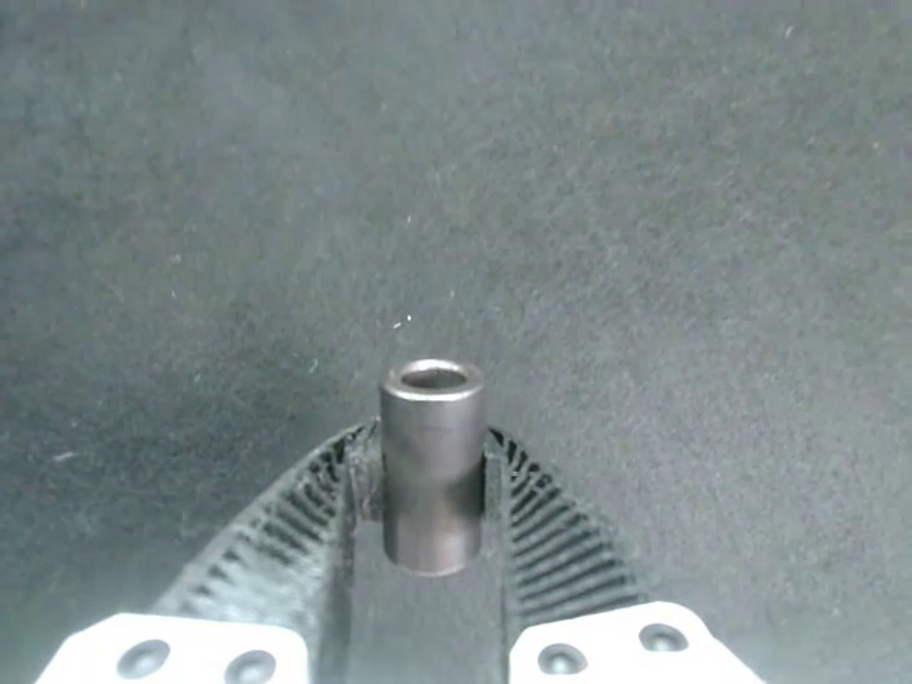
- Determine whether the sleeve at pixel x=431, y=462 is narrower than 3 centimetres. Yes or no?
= yes
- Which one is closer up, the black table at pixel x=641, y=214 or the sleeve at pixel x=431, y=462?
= sleeve
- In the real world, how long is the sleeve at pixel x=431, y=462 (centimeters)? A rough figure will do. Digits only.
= 4
